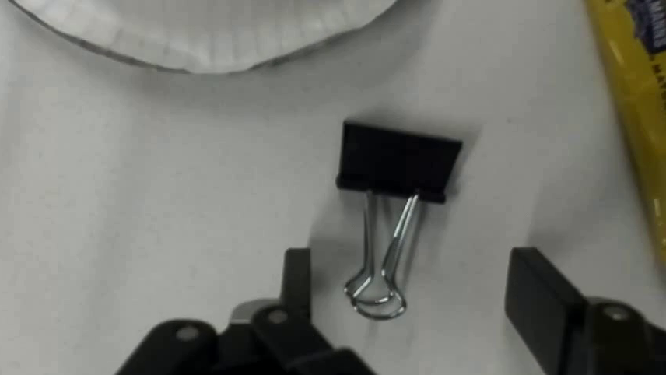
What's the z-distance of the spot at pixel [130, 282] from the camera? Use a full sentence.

The spot at pixel [130, 282] has a depth from the camera of 0.165 metres.

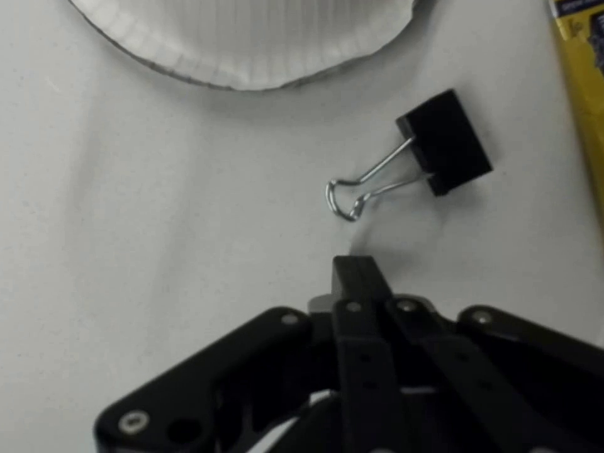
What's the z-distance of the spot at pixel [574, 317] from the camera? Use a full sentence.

The spot at pixel [574, 317] has a depth from the camera of 0.196 metres.

